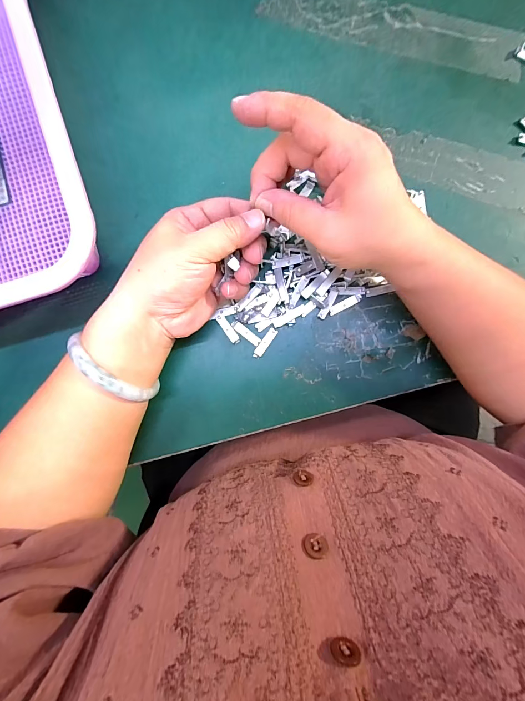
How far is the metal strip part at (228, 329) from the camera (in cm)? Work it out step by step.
Edge pixels: (218, 316), (237, 343)
Real size ≈ 2.8 cm
Size in pixels = √((237 - 218)² + (343 - 316)²) = 33 px
Focal length ≈ 320 px
Depth = focal length × real size / size in pixels = 320 × 2.8 / 33 = 27.2 cm
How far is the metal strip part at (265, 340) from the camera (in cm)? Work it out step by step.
Edge pixels: (275, 329), (255, 357)
Real size ≈ 2.9 cm
Size in pixels = √((275 - 255)² + (357 - 329)²) = 34 px
Depth = focal length × real size / size in pixels = 320 × 2.9 / 34 = 27.3 cm
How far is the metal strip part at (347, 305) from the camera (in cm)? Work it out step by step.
Edge pixels: (329, 312), (361, 295)
Real size ≈ 3.1 cm
Size in pixels = √((361 - 329)² + (312 - 295)²) = 36 px
Depth = focal length × real size / size in pixels = 320 × 3.1 / 36 = 27.6 cm
